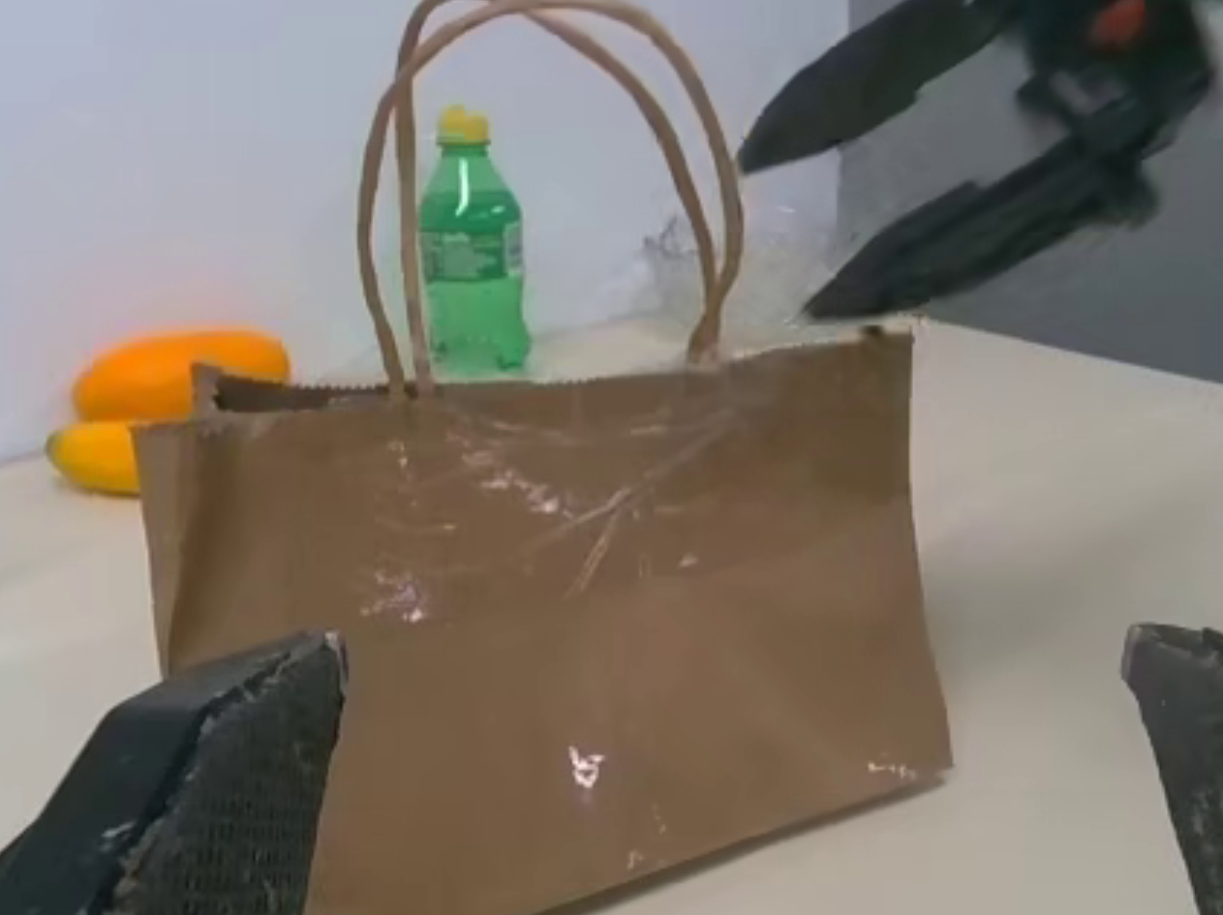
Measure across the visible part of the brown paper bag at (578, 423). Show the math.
Physical span: about 18.2 cm
Opposite edges: (153, 569), (818, 342)
Apparent span = sqrt((818 - 153)^2 + (569 - 342)^2) = 703 px
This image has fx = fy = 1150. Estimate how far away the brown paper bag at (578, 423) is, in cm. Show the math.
Depth = focal length * physical span / apparent span = 1150 * 18.2 / 703 = 29.8 cm
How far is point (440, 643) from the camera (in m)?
0.280
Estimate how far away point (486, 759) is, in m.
0.282
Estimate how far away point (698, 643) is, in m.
0.311
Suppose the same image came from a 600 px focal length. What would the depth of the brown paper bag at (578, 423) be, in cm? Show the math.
Depth = focal length * physical span / apparent span = 600 * 18.2 / 703 = 15.5 cm
